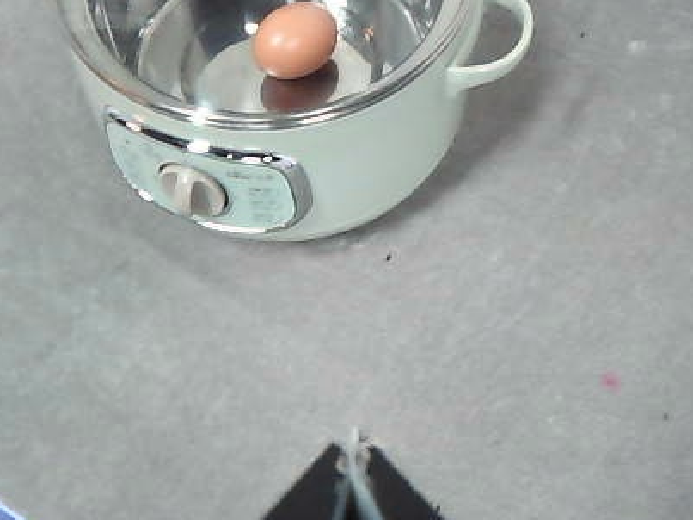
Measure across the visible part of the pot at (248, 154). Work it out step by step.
Physical span ≈ 23.2 cm
Opposite edges: (79, 70), (511, 70)
Span in pixels = 511 - 79 = 432 px
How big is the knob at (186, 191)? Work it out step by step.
Physical span ≈ 3.6 cm
Opposite edges: (162, 191), (224, 191)
Span in pixels = 224 - 162 = 62 px
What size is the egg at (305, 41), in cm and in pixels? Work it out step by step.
Physical span ≈ 5.2 cm
Opposite edges: (253, 41), (336, 41)
Span in pixels = 336 - 253 = 83 px
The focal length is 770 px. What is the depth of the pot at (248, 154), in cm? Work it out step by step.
Distance from the camera = focal length · physical span / span in pixels = 770 · 23.2 / 432 = 41.4 cm
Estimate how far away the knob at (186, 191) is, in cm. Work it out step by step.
Distance from the camera = focal length · physical span / span in pixels = 770 · 3.6 / 62 = 44.7 cm
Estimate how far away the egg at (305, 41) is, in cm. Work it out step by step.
Distance from the camera = focal length · physical span / span in pixels = 770 · 5.2 / 83 = 48.2 cm
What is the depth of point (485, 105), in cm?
55.6
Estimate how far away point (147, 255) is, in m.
0.509
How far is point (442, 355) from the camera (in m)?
0.480
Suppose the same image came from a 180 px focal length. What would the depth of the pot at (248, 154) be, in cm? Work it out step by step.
Distance from the camera = focal length · physical span / span in pixels = 180 · 23.2 / 432 = 9.7 cm
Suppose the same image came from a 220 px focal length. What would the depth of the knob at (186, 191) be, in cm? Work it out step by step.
Distance from the camera = focal length · physical span / span in pixels = 220 · 3.6 / 62 = 12.8 cm
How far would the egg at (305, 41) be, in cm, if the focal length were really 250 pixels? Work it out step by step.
Distance from the camera = focal length · physical span / span in pixels = 250 · 5.2 / 83 = 15.7 cm
